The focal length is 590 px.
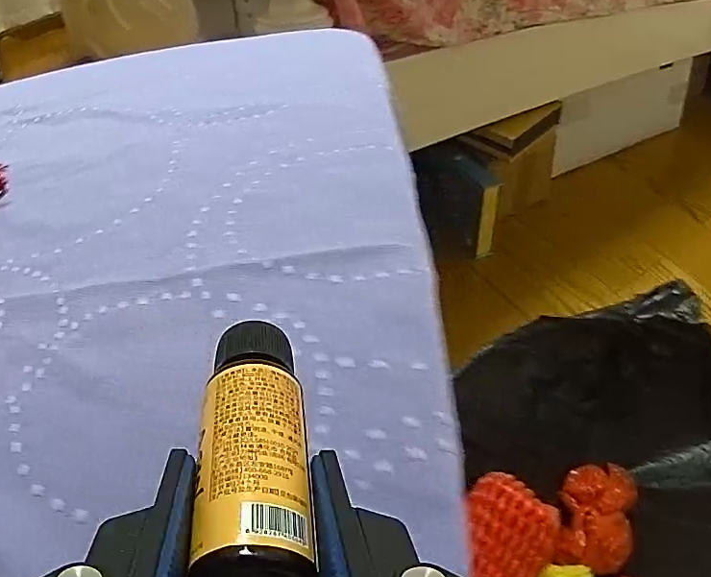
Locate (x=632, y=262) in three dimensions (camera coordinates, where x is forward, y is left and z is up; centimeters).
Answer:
(108.6, -55.3, 5.7)

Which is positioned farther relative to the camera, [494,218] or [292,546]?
[494,218]

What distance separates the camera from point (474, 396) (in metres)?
0.339

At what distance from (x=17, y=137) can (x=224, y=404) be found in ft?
0.958

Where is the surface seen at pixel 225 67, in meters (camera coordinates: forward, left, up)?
(0.349, 0.078, 0.140)

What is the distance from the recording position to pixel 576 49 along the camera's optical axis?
1005mm

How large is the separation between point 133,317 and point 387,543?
0.138m

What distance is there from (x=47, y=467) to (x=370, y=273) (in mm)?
122

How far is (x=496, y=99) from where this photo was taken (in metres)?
0.963

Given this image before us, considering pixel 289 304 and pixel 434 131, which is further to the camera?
pixel 434 131

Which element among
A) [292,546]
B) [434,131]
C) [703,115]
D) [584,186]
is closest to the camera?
[292,546]

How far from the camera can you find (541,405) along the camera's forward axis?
0.359 metres

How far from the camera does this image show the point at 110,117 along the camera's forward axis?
316 millimetres

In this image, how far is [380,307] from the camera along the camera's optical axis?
0.191 metres

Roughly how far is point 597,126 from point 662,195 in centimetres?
22.3

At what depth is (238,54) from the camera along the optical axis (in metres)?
0.365

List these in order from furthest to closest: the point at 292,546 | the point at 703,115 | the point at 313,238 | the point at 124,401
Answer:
the point at 703,115 > the point at 313,238 > the point at 124,401 > the point at 292,546

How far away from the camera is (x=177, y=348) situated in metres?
0.183

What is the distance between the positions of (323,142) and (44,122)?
190 mm

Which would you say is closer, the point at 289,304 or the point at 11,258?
the point at 289,304

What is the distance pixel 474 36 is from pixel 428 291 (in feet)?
2.530

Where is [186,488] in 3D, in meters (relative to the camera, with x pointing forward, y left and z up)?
(0.100, 0.030, -0.036)

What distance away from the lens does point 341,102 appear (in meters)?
0.300
